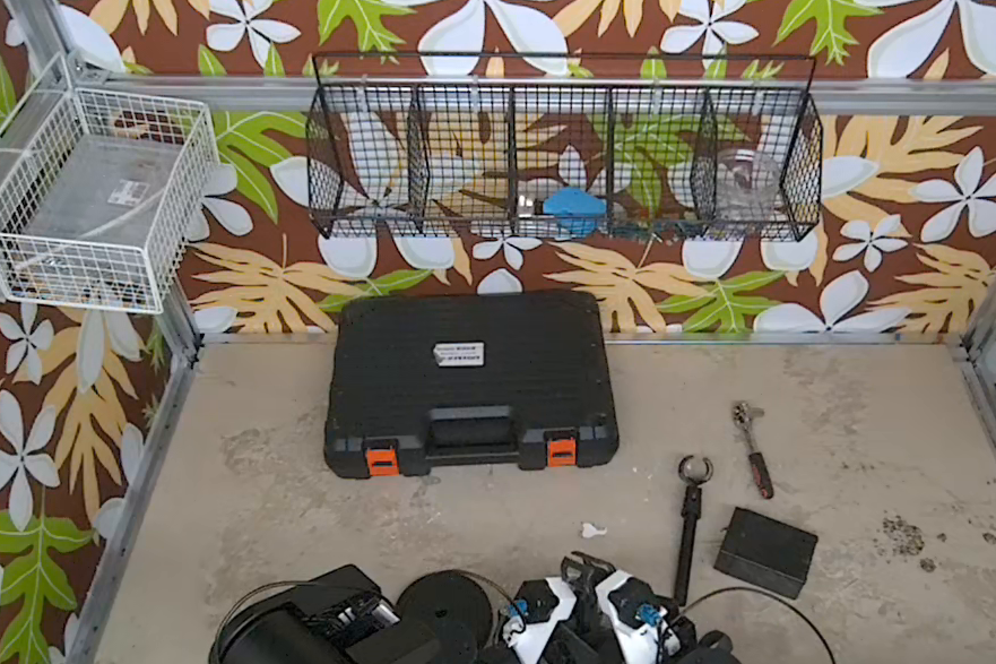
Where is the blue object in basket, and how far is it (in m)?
(578, 212), 0.965 m
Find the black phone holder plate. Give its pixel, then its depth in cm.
(770, 554), 96.0 cm
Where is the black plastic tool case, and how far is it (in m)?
(417, 380), 1.087 m
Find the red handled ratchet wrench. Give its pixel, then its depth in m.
(742, 412), 1.120 m
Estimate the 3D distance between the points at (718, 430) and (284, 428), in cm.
59.0
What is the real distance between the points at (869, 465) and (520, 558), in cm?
48.0
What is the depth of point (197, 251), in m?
1.15
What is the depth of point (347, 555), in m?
1.01
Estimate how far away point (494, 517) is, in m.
1.04
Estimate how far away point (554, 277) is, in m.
1.19
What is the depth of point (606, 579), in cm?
71.9
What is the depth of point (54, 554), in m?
0.94
